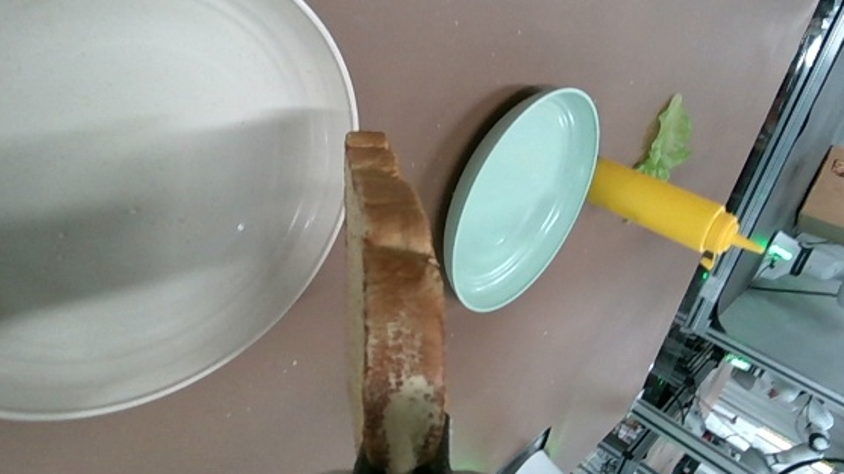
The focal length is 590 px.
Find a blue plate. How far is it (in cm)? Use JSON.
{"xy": [525, 180], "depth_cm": 51.8}
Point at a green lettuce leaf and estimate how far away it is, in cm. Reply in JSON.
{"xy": [670, 150], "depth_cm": 78.1}
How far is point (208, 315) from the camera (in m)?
0.302
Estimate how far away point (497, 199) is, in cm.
49.6
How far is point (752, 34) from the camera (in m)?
0.911
